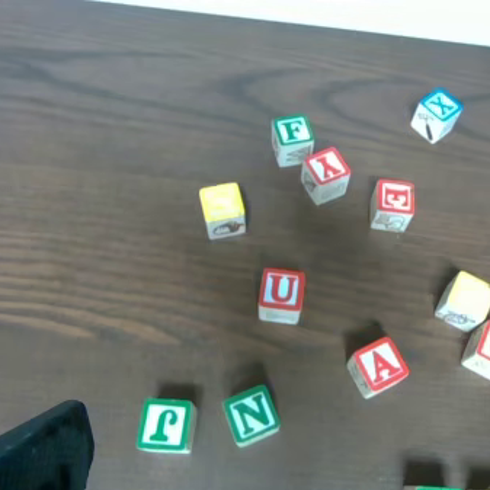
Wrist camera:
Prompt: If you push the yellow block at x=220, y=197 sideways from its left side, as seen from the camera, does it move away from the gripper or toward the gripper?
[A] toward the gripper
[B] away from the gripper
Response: A

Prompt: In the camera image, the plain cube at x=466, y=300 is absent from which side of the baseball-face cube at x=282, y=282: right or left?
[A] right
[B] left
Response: B

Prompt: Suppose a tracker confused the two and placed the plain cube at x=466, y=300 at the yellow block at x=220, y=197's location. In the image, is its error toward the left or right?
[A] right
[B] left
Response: B

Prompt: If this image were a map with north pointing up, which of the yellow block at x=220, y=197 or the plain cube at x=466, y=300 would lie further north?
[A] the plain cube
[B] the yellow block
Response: B

